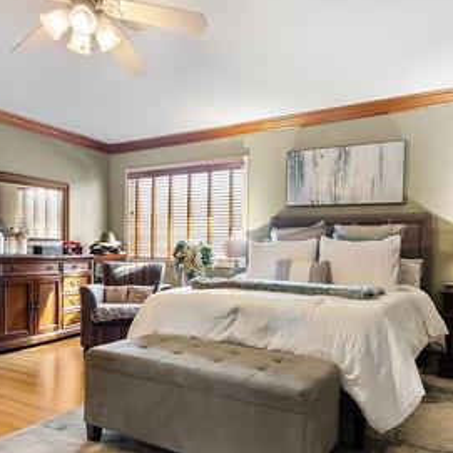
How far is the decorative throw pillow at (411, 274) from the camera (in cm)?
362.3
